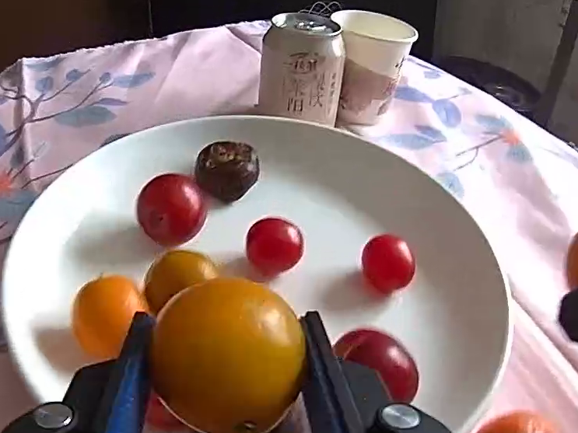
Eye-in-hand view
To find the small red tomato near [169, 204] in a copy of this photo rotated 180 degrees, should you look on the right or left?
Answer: right
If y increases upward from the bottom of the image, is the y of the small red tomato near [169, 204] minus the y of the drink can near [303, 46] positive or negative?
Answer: negative
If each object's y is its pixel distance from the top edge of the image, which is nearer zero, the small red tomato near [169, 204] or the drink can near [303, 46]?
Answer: the drink can
